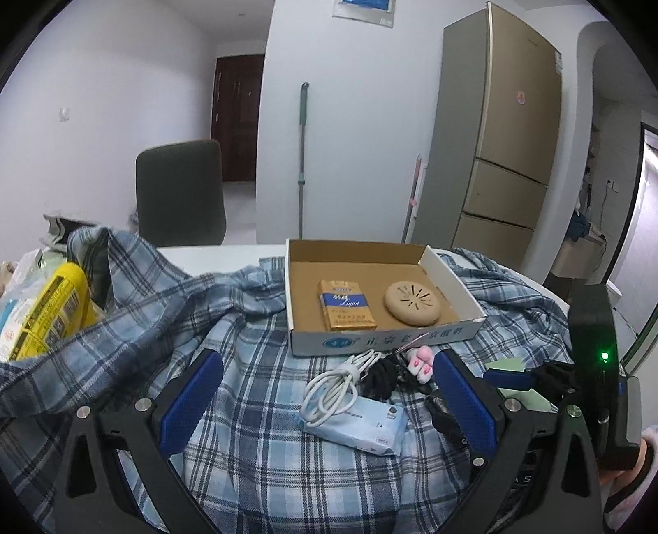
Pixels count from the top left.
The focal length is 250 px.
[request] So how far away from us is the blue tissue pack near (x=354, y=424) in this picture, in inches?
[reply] 6.6 inches
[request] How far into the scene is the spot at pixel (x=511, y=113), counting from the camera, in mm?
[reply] 677 millimeters
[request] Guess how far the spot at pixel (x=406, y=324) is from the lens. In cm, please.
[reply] 30.8 centimeters
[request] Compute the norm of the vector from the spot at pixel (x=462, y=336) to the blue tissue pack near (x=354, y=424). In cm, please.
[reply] 19.2 centimeters
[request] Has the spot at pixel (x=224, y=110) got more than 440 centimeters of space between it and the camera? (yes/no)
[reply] no
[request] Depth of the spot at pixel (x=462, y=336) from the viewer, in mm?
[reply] 283 millimeters
